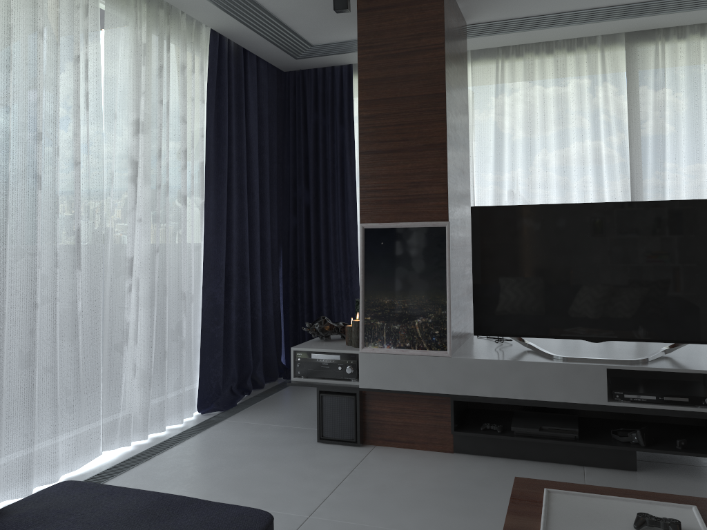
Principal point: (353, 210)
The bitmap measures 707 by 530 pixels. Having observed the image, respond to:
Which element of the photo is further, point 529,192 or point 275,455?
point 529,192

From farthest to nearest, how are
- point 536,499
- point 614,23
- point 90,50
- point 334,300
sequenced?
point 334,300
point 614,23
point 90,50
point 536,499

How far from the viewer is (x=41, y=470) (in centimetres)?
278

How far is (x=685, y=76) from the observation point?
13.9 ft

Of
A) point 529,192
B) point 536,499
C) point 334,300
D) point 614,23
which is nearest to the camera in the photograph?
point 536,499

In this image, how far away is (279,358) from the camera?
16.4 ft

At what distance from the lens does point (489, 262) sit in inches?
130

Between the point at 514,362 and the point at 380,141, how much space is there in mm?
1356

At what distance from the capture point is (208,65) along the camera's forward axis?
13.5 ft

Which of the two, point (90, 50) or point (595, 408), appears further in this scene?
point (90, 50)

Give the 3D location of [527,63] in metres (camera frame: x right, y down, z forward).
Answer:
(1.31, -1.11, 4.57)

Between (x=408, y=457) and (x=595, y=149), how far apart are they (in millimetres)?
2572

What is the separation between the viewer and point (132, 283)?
338cm

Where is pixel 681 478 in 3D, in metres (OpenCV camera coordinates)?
(1.51, 1.23, 2.80)

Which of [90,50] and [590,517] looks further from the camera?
[90,50]

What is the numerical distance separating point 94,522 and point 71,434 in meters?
1.37

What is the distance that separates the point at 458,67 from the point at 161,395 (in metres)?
2.61

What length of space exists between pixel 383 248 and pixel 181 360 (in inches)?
57.5

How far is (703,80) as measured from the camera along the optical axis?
166 inches

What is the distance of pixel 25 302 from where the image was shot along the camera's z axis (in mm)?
2695

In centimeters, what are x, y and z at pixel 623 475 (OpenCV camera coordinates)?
(125, 123, 284)

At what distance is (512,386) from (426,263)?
747 millimetres

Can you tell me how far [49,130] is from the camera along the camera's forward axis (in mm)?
2871
